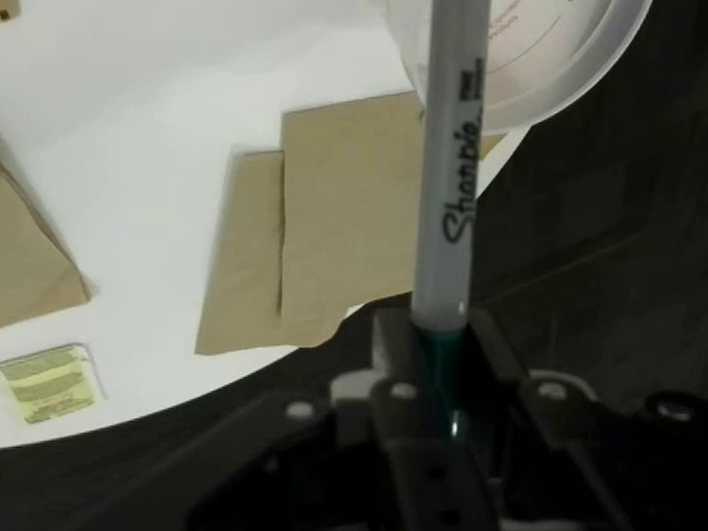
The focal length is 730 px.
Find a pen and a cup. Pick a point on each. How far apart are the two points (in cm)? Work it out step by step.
Pen: at (452, 169), depth: about 14.7 cm
Cup: at (569, 29), depth: about 27.6 cm
Difference in the image plane: about 10.2 cm
Depth difference = 27.6 - 14.7 = 12.9 cm
Total distance = sqrt(difference in the image plane^2 + depth difference^2) = sqrt(10.2^2 + 12.9^2) = 16.4 cm
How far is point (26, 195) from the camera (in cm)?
36.3
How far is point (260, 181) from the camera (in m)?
0.405
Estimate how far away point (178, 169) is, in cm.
38.3
